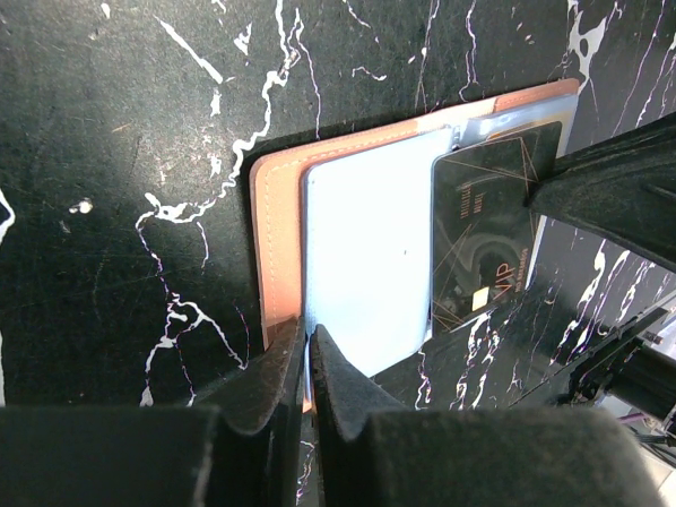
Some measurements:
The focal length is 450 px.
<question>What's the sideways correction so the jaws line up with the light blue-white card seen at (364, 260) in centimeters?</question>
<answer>2.0 right</answer>
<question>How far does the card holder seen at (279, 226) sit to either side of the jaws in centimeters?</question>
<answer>0.7 left</answer>
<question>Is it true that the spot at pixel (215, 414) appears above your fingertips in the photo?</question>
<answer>No</answer>
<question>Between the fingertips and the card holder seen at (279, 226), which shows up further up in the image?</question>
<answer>The card holder seen at (279, 226)</answer>
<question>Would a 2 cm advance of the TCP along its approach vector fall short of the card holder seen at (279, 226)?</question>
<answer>No</answer>
